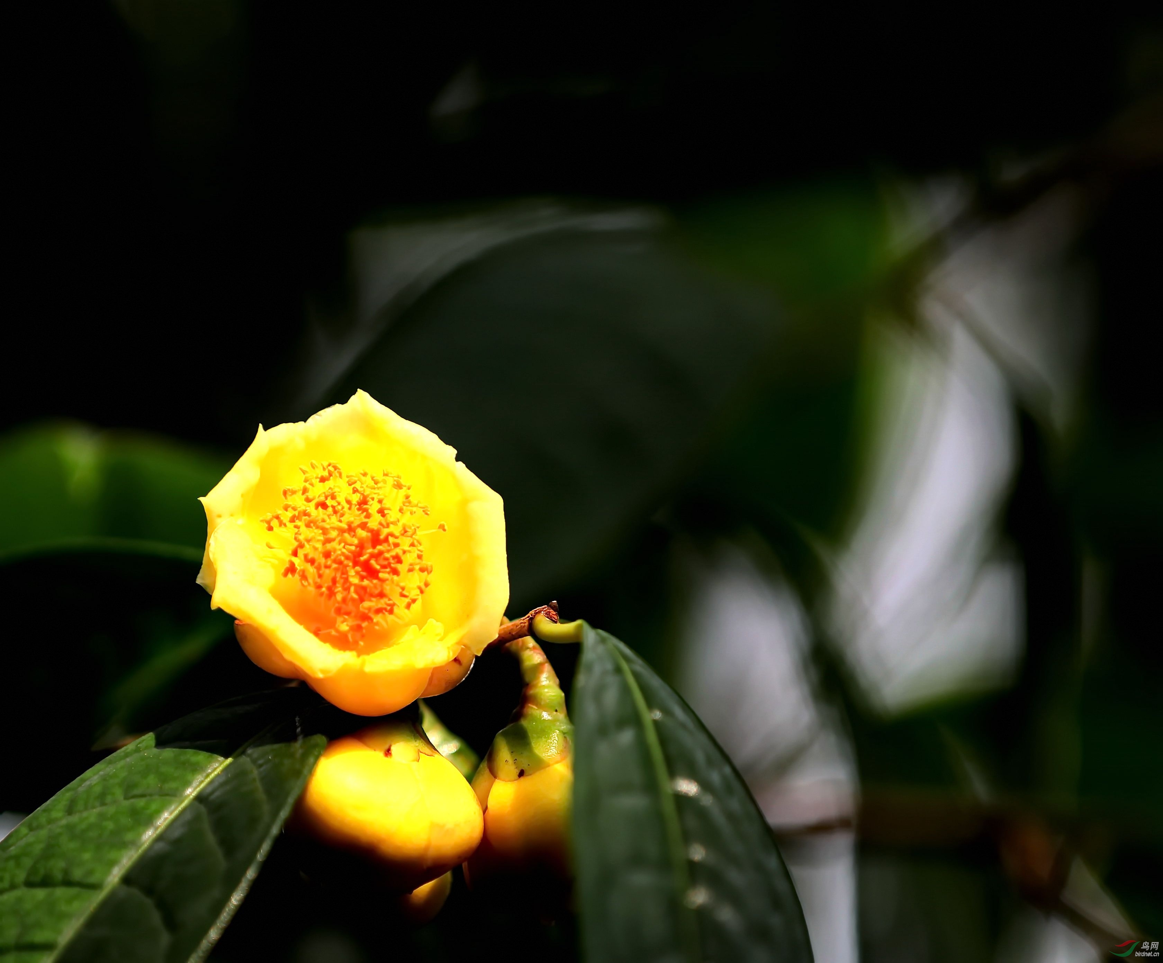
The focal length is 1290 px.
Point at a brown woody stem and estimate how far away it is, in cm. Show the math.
Pixel: (523, 625)
Opposite edges: (485, 645), (556, 607)
Apparent size = √((556 − 485)² + (645 − 607)²) = 81 px
Real size ≈ 1.2 cm
Distance = focal length × real size ÷ apparent size = 1290 × 1.2 ÷ 81 = 19.1 cm
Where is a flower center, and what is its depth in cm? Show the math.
Pixel: (355, 548)
Opposite edges: (313, 462), (390, 625)
Apparent size = √((390 − 313)² + (625 − 462)²) = 180 px
Real size ≈ 2.6 cm
Distance = focal length × real size ÷ apparent size = 1290 × 2.6 ÷ 180 = 18.6 cm
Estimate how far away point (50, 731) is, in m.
0.232
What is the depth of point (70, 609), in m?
0.224
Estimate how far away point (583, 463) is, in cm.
24.5
